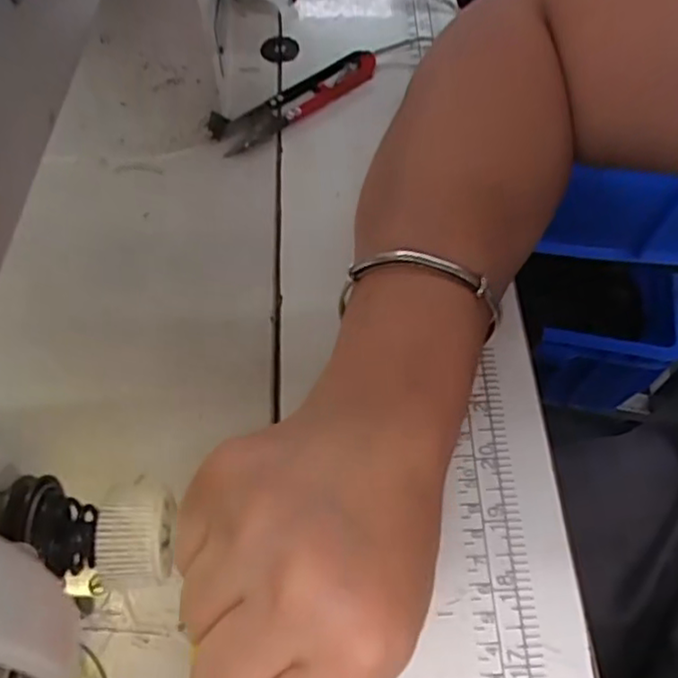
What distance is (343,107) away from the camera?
1.223 ft

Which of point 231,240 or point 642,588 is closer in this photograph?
point 231,240

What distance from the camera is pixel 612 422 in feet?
3.22

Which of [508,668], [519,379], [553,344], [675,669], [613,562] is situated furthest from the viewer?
[553,344]

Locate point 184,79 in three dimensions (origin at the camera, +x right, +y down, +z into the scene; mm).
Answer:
(-73, -123, 318)

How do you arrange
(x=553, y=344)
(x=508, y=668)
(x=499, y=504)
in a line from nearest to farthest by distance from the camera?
(x=508, y=668) < (x=499, y=504) < (x=553, y=344)

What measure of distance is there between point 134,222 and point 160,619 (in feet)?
0.59

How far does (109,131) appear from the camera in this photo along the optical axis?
13.16 inches

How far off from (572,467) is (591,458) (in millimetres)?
18

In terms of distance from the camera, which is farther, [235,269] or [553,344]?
[553,344]

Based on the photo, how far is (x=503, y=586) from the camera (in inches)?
9.82

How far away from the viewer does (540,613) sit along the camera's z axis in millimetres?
245

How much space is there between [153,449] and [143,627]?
0.217 feet

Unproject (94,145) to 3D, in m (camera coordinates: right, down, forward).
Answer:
(-0.124, -0.098, 0.341)

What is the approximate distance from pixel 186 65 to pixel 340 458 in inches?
8.28

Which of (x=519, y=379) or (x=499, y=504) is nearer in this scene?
(x=499, y=504)

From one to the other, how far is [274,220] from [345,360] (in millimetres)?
122

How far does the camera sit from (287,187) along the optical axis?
34.5 centimetres

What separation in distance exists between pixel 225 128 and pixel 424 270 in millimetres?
169

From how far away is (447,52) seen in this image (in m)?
0.30

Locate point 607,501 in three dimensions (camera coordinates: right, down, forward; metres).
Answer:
(0.174, 0.105, 0.433)

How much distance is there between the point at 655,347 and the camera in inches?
30.60

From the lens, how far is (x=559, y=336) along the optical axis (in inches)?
30.88
